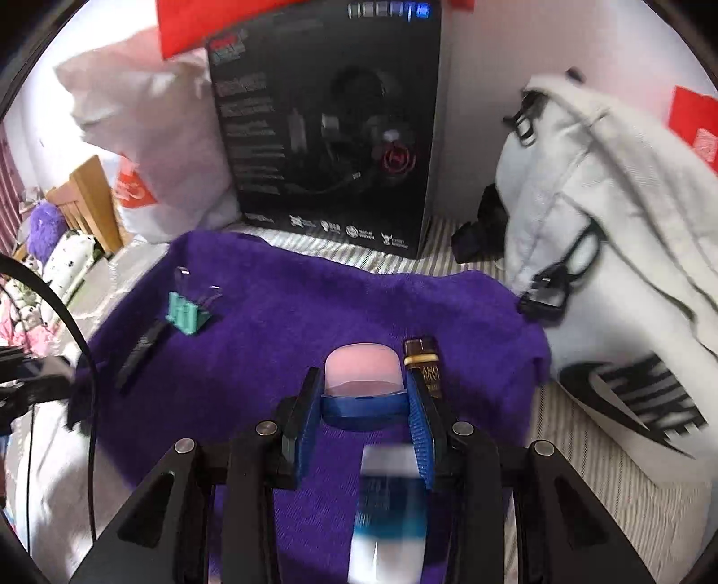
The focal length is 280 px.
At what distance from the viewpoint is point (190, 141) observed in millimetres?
202

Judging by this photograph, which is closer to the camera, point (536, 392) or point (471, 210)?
point (536, 392)

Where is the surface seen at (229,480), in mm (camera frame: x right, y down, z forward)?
(-33, 43, 52)

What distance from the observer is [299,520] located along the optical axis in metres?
0.119

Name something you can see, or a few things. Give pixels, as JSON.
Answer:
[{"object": "brown tube", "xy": [424, 366]}]

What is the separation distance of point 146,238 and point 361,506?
0.403 m

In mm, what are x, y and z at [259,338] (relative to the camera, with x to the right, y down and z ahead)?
(-81, 25, 199)

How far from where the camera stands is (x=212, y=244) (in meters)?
0.234

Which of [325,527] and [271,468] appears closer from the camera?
[271,468]

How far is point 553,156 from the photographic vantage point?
10.7cm

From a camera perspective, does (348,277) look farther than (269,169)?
No

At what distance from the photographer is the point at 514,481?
60 mm

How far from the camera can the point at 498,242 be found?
24.7 cm

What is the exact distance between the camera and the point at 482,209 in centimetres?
27.0

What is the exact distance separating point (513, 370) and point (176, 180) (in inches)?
13.60

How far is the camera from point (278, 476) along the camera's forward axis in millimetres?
61

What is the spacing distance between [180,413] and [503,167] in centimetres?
32.1

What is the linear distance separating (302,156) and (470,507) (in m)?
0.254
